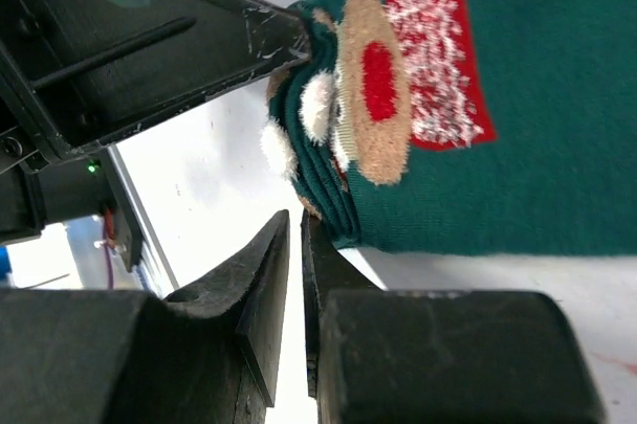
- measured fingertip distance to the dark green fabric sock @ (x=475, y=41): 3.4 in.
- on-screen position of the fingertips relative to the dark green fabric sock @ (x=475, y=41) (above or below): Below.
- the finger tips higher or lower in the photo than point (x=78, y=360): Higher.
